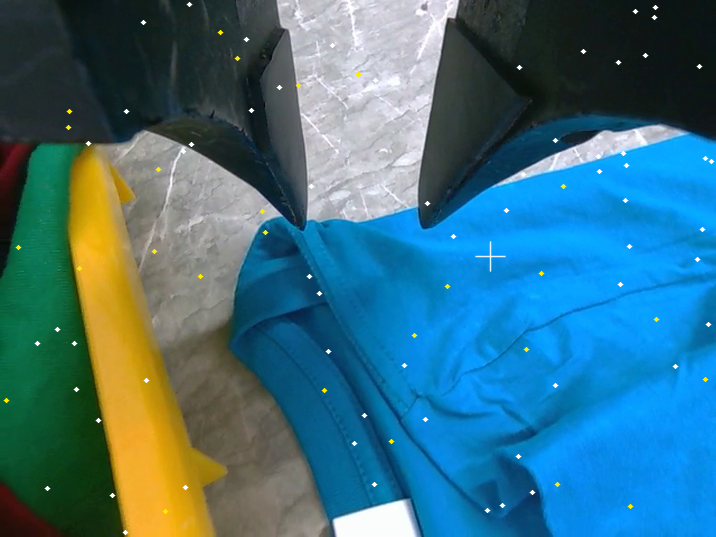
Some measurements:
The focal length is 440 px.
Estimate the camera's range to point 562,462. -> Roughly 11.9 cm.
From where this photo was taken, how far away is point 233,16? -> It's roughly 6.4 cm from the lens.
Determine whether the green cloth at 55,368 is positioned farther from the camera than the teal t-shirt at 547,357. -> No.
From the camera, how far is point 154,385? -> Around 9.2 cm.
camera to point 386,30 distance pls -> It's roughly 27.8 cm from the lens.
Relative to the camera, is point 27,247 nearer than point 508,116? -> No.
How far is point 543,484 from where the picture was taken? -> Roughly 11.8 cm from the viewpoint.
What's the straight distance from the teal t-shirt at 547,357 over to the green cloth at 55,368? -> About 14.5 cm.
